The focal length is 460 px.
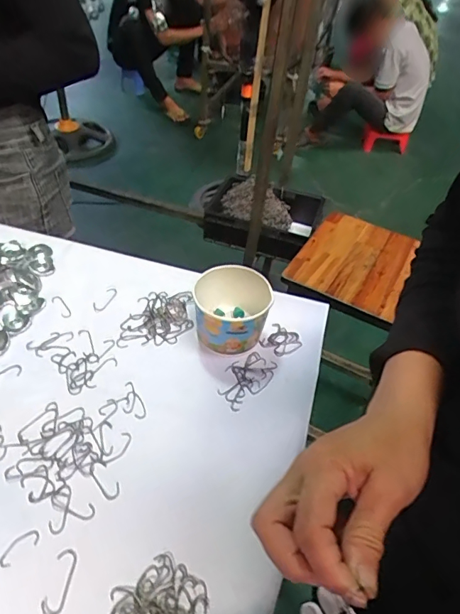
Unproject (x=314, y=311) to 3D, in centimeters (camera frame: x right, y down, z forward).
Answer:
(11.8, 0.6, 64.0)

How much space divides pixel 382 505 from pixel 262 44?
7.287 ft

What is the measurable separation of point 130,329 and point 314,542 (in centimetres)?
40.8

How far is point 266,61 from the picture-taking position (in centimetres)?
212.9

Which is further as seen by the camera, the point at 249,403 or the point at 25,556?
the point at 249,403

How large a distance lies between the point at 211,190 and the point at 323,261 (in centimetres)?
166.4

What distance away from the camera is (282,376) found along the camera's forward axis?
0.554m

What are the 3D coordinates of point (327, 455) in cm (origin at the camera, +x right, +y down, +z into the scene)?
(5.5, 8.4, 26.0)

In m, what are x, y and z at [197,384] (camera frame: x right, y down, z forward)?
(-0.038, 0.091, 0.539)

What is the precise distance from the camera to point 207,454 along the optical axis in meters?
0.478

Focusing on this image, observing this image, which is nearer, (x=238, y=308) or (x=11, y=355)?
(x=11, y=355)

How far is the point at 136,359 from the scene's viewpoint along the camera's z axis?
21.90 inches

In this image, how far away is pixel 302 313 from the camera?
632 millimetres

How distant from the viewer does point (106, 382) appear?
0.528 metres

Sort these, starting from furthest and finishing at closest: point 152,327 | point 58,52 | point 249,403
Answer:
point 58,52
point 152,327
point 249,403

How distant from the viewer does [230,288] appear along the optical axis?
0.596 metres

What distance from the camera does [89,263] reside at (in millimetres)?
661

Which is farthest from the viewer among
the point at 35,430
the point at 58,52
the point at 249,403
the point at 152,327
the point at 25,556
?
the point at 58,52

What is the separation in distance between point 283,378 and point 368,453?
0.974 feet

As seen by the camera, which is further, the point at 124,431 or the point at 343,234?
the point at 343,234

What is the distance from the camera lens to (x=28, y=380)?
521mm

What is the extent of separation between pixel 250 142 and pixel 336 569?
222.9 cm

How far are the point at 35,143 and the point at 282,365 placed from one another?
2.051 feet
